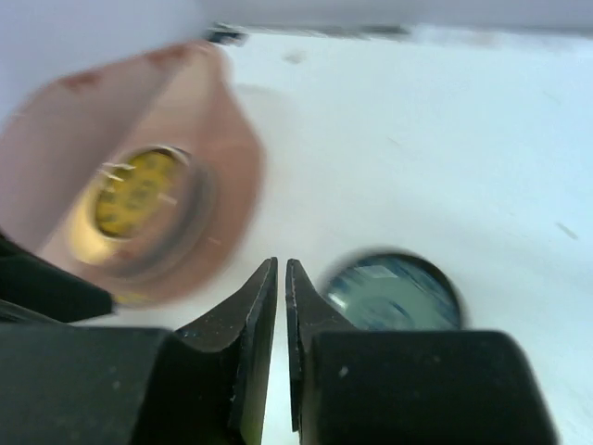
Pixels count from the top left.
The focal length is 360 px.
How far away from the viewer does the patterned plate at <394, 292> sit in millimeters?
Answer:
Approximately 365 mm.
Next: depth of the point at <313, 311> minus depth of the point at <568, 426>. Answer in millimeters.
Answer:
Approximately 65 mm.
Distance to the yellow plate at <133, 193> exceeds distance to the point at <552, 106> by how much in millimeters?
Answer:
Approximately 128 mm.
What's the 3D distance the yellow plate at <133, 193> to the patterned plate at <394, 292> in millimeters?
Answer:
Approximately 385 mm.
how far away is the point at <552, 106> from the point at <63, 193>
Answer in millimeters.
Answer:
Approximately 751 mm.
How far does the point at <237, 132> lie from the point of view of this shot in millimeters?
Answer:
Approximately 542 mm.
Is the point at <63, 193> less than 1000 mm out from the lens?
Answer:
Yes.
please estimate depth for the point at <273, 235>
Answer in millimeters.
Answer:
Approximately 460 mm.
